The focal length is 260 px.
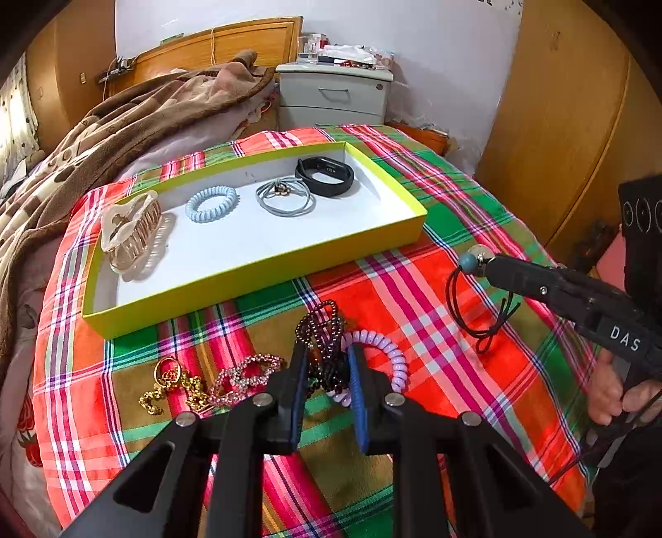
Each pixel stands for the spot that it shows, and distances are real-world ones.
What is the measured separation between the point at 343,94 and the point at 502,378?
2.993 ft

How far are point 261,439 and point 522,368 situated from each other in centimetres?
19.3

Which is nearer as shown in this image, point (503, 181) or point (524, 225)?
point (524, 225)

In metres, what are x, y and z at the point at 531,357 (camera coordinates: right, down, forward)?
(0.168, 0.060, 0.153)

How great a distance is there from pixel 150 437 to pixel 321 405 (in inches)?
4.36

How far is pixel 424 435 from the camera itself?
0.199 ft

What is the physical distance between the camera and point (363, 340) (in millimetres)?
158

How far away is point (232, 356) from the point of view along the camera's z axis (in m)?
0.148

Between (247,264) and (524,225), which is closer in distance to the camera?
(247,264)

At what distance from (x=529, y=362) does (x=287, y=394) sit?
0.191m

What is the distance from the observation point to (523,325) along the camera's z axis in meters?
0.173

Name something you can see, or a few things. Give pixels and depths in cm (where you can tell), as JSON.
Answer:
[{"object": "dark bead bracelet", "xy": [320, 332]}, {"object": "pink crystal bracelet", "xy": [243, 378]}, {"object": "grey nightstand", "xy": [335, 94], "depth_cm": 70.0}, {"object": "grey cord tie", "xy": [285, 195]}, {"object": "teal bead", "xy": [470, 262], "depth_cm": 13.3}, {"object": "lilac spiral tie", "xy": [383, 358]}]

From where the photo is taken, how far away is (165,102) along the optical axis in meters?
0.657

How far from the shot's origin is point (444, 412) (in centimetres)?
13.1

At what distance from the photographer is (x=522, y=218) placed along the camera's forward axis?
0.763 metres

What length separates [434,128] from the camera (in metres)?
1.029

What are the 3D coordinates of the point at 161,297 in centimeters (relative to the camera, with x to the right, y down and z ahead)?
(-10.4, 0.8, 13.5)
